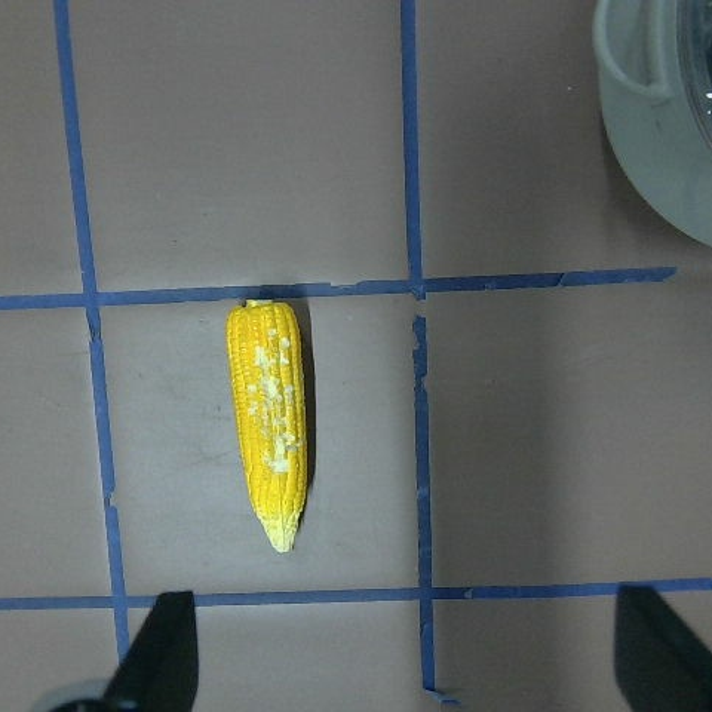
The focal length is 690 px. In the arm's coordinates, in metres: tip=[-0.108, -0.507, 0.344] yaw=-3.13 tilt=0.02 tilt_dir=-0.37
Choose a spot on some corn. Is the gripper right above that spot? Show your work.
Corn: at (264, 356)
Spot straight below the gripper: (376, 386)
Offset right in the picture ≈ -0.074 m
Offset up in the picture ≈ 0.029 m
Picture right, in the arm's axes = (cos(yaw), sin(yaw)) = (cos(-3.13), sin(-3.13)) = (-1.000, -0.012)
Picture up, in the arm's axes = (-sin(yaw), cos(yaw)) = (0.012, -1.000)
Move = offset right · picture right + offset up · picture up = -0.074 · (-1.000, -0.012) + 0.029 · (0.012, -1.000) = (0.074, -0.028) m
Target = tip + move = (-0.108, -0.507) + (0.074, -0.028) = (-0.034, -0.535) m
Distance to move = √(0.074² + (-0.028)²) = 0.079 m
Lined up (within 0.02 m)? 0.079 ≥ 0.02, so no
